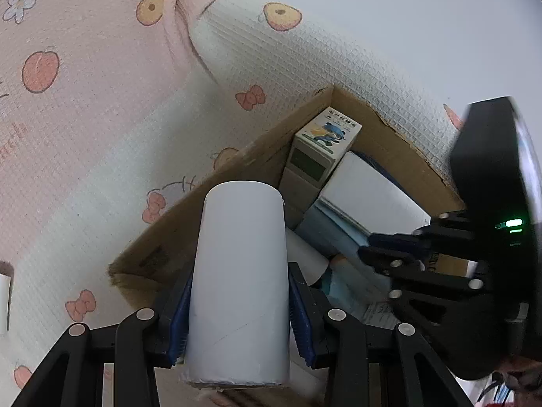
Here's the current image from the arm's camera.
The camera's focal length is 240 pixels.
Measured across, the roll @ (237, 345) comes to 4.1 cm.
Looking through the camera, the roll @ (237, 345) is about 7.9 cm away.
